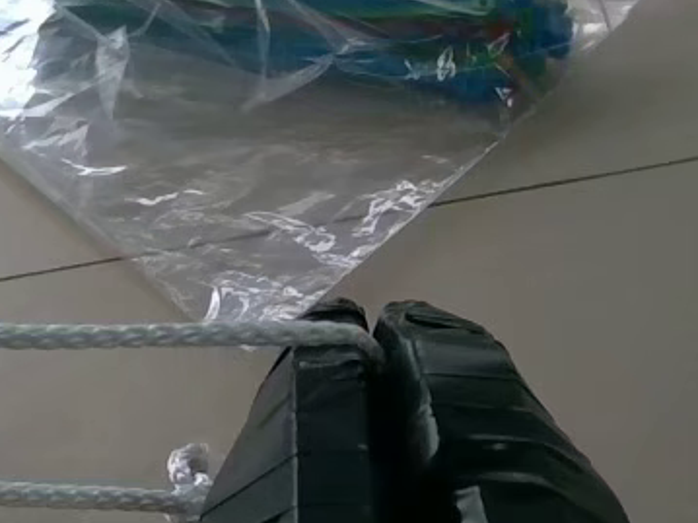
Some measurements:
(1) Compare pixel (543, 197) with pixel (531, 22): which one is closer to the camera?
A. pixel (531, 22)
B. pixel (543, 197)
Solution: B
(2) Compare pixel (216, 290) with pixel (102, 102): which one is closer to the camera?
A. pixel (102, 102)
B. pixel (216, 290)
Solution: B
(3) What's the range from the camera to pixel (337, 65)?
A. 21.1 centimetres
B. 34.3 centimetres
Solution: B
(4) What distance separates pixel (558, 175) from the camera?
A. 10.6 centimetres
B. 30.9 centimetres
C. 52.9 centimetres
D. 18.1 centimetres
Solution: B
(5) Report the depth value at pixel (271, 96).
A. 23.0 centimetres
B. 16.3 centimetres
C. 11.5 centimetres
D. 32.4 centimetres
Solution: D
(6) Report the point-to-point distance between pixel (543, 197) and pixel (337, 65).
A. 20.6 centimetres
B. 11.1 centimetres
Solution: B
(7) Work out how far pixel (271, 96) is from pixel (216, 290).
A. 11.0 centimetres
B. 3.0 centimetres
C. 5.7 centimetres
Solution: A
